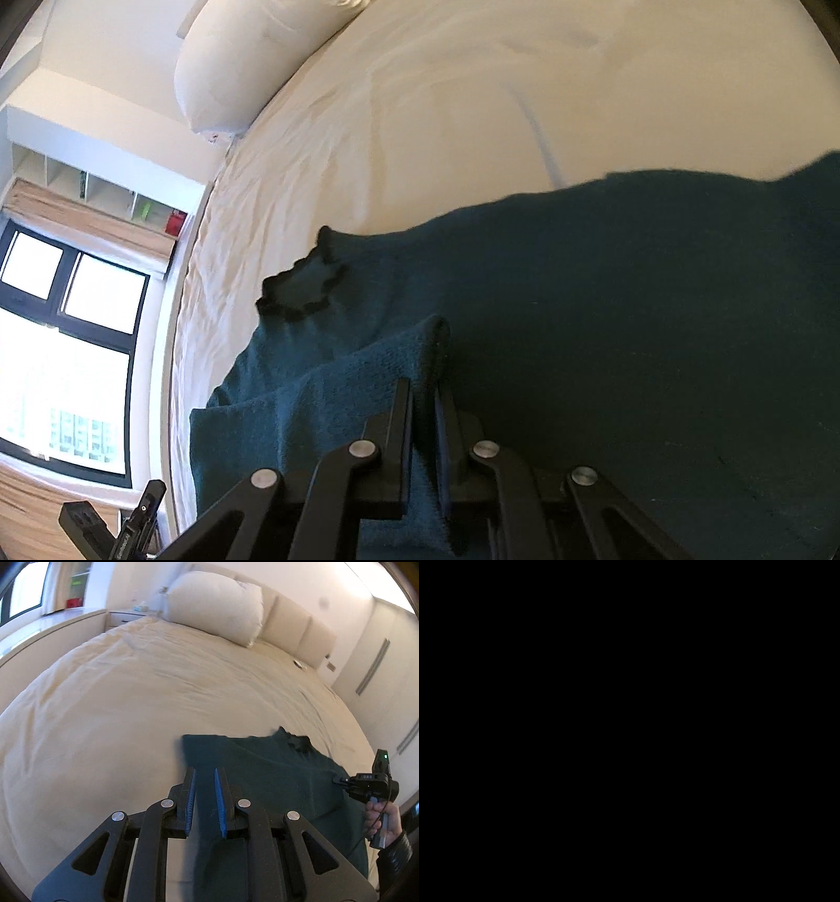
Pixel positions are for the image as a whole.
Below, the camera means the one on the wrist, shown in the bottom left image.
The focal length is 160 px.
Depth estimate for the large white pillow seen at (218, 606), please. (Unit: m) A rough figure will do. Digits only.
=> 0.73
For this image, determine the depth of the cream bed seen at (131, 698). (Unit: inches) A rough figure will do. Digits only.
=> 13
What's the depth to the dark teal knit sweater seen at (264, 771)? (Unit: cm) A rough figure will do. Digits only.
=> 30
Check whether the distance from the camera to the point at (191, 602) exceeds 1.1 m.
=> no
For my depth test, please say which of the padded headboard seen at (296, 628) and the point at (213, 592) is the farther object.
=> padded headboard seen at (296, 628)
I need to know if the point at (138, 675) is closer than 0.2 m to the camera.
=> no
